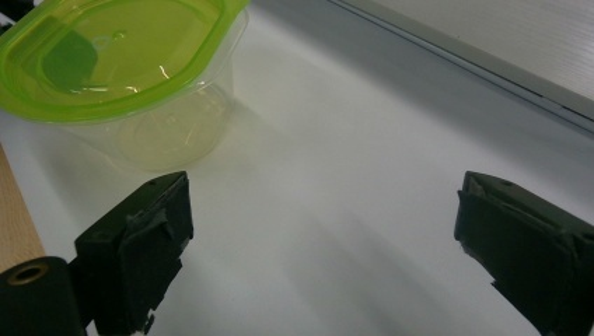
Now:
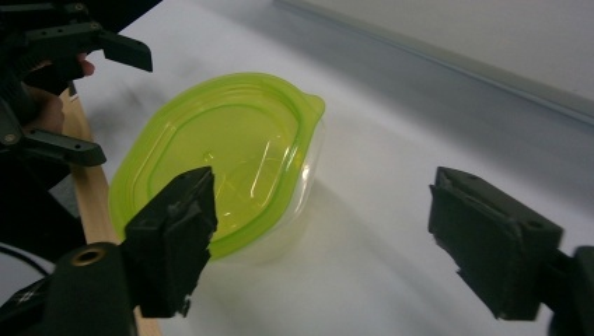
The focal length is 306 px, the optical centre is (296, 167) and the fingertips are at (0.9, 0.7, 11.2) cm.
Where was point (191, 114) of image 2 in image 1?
[102, 1]
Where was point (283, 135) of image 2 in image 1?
[204, 20]
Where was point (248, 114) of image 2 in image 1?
[170, 7]
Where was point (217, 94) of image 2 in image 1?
out of view
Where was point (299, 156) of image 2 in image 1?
[217, 38]
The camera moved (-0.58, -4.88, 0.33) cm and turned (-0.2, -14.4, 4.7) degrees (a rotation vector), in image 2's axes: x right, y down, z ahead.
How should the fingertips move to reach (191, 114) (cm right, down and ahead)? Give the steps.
Same point in image 1: (102, 1)
Lens distortion: small
Corrected for the turn = (102, 1) rotated by (0.2, 14.4, -4.7) degrees = (186, 31)
Disparity in y = 31 - 114 = -83 px
Pixels from centre = 31 - 167 = -136 px
Depth = (focal length · move down - pixels from centre · move ahead) / disparity = (306 · (-4.88) - (-136) · 0.33) / (-83) = (-1493.28 - (-44.88)) / (-83) = -1448.4 / (-83) = 17.5 cm
Right of the camera = (x - centre x) · depth / focal length = (191 - 296) · 17.5 / 306 = -6.0 cm
Down from the camera = (y - centre y) · depth / focal length = (114 - 167) · 17.5 / 306 = -3.0 cm
Offset = (right, down, depth) - fingertips = (-6.0, -3.0, 17.5) - (0.9, 0.7, 11.2) = (-6.9, -3.7, 6.3) cm
Between the fingers? no
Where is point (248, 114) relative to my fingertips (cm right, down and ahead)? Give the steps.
Same point in image 1: (170, 7)
Lens distortion: small
Corrected for the turn = (170, 7) rotated by (0.2, 14.4, -4.7) degrees = (241, 24)
Disparity in y = 24 - 114 = -90 px
Pixels from centre = 24 - 167 = -143 px
Depth = (focal length · move down - pixels from centre · move ahead) / disparity = (306 · (-4.88) - (-143) · 0.33) / (-90) = (-1493.28 - (-47.19)) / (-90) = -1446.09 / (-90) = 16.1 cm
Right of the camera = (x - centre x) · depth / focal length = (248 - 296) · 16.1 / 306 = -2.5 cm
Down from the camera = (y - centre y) · depth / focal length = (114 - 167) · 16.1 / 306 = -2.8 cm
Offset = (right, down, depth) - fingertips = (-2.5, -2.8, 16.1) - (0.9, 0.7, 11.2) = (-3.4, -3.5, 4.9) cm
Between the fingers? no
